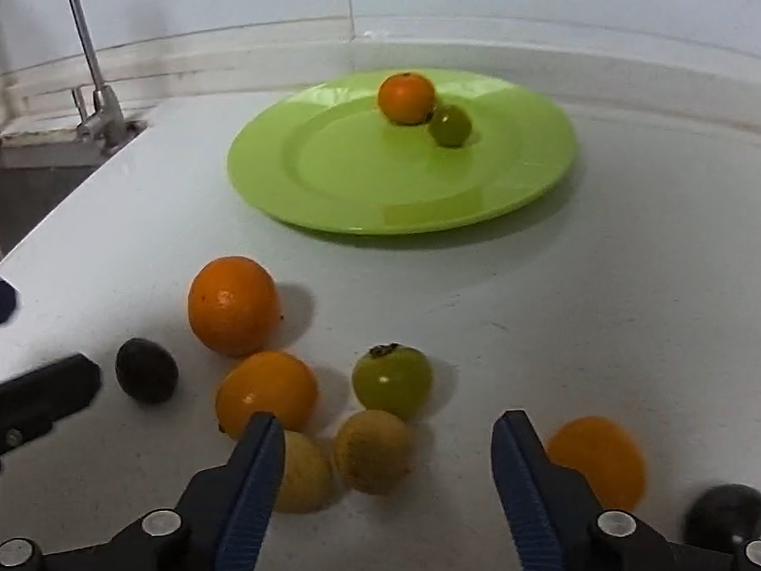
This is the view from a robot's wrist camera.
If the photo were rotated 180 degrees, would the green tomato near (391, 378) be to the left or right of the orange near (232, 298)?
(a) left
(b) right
a
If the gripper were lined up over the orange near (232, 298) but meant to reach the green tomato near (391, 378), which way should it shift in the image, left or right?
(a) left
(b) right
b
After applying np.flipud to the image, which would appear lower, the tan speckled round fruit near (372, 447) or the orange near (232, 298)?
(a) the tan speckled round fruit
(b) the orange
b
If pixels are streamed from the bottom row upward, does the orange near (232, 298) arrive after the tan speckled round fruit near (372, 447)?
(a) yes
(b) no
a
